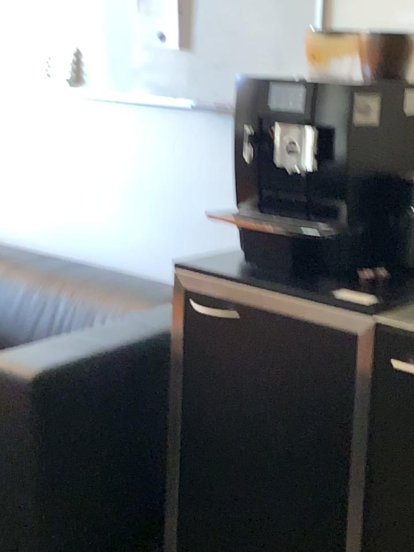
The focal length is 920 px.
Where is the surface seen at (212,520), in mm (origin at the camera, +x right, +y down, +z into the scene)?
(16, 588, 2277)

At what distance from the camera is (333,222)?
210 centimetres

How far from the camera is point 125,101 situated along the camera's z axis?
3077mm

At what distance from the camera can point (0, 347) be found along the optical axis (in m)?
3.16

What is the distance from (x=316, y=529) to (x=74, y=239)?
1657 mm

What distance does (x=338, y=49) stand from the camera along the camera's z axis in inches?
95.5

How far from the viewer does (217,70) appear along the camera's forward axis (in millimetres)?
2774

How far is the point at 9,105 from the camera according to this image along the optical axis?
139 inches

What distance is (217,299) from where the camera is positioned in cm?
213

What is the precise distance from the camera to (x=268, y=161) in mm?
2124

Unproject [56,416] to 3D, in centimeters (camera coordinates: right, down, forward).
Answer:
(-36, 34, 228)

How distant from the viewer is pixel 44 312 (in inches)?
119

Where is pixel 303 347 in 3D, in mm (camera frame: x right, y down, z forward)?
(208, 154, 1987)
